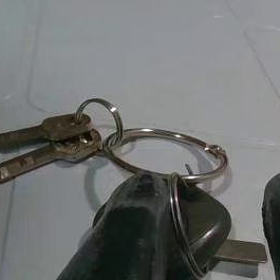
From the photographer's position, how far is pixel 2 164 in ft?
0.44

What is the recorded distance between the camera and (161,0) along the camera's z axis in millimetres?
239

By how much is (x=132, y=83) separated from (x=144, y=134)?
0.03 meters

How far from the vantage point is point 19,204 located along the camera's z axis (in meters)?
0.12

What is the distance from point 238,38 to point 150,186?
13.4 cm

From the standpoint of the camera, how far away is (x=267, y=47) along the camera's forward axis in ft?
0.71

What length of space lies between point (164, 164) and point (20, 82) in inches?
2.54

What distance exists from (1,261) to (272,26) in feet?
0.62

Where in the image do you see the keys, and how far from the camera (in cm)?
[111, 144], 14.7 cm

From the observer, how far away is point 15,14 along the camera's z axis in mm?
205

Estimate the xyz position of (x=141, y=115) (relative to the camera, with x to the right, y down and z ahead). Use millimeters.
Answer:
(1, -9, 161)

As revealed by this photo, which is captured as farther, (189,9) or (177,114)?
(189,9)

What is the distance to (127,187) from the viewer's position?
0.11 m

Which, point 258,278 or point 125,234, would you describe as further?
point 258,278

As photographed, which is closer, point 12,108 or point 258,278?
point 258,278

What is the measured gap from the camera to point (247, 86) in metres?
0.18

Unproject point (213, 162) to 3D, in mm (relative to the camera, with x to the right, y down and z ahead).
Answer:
(26, 8, 147)

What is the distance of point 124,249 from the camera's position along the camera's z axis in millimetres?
73
